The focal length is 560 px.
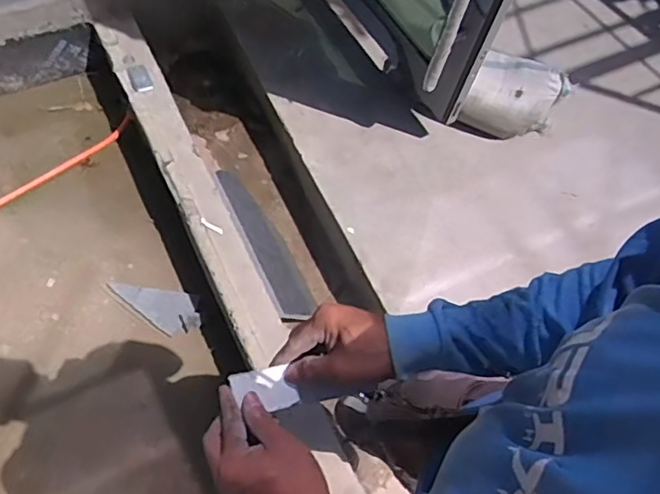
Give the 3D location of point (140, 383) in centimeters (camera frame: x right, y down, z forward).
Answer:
(-56.5, 40.7, 167.7)

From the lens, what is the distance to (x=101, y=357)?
169.7cm

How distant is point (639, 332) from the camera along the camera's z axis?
29.8 centimetres

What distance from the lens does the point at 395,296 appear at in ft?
5.551

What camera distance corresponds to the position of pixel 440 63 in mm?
1665

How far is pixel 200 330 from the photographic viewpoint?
1.736m

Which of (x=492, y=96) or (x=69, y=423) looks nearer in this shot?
(x=69, y=423)

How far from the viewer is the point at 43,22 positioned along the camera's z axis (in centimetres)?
191.5

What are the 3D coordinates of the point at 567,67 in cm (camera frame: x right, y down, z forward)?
(95.8, -72.4, 226.5)

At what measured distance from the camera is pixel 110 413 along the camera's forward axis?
1.635 m

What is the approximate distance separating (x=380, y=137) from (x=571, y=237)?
74.0cm

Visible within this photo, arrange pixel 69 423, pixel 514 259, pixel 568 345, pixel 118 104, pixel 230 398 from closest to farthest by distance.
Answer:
pixel 568 345 → pixel 230 398 → pixel 69 423 → pixel 514 259 → pixel 118 104

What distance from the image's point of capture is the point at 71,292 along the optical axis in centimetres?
176.1

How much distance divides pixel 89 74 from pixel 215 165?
0.605 metres

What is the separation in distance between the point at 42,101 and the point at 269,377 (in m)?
1.931

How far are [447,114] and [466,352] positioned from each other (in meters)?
1.533

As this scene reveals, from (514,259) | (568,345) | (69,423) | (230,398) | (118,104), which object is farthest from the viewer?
(118,104)

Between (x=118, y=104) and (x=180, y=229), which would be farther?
(x=118, y=104)

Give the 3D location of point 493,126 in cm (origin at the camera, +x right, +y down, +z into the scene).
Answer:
(57.5, -42.5, 197.8)

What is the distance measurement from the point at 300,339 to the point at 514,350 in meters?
0.193

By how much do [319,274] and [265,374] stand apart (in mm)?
1408

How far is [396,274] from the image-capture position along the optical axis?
5.635 ft
